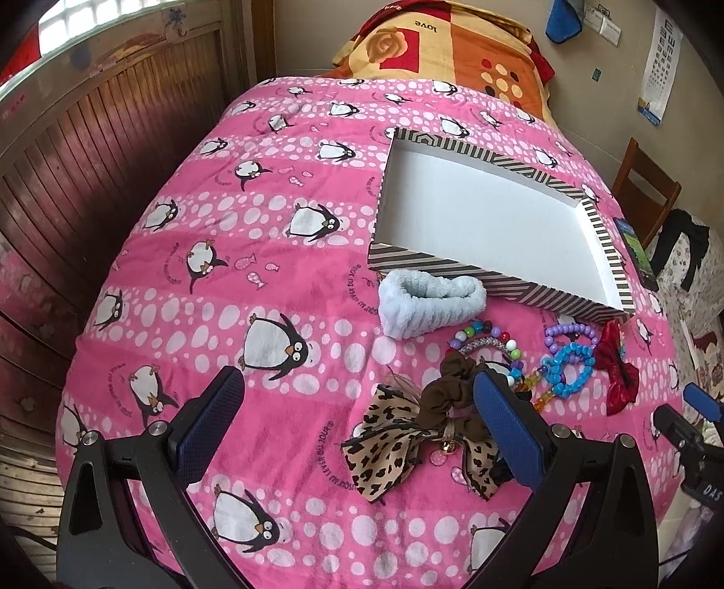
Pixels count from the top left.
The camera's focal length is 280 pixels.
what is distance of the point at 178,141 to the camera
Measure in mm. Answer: 450 millimetres
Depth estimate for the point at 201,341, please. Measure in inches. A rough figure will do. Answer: 8 inches
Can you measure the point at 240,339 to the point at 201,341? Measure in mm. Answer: 37 millimetres
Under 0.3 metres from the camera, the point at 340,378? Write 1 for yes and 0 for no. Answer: 1
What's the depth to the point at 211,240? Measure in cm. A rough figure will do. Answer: 25 centimetres
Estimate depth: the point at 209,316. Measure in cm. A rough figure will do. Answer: 21 centimetres
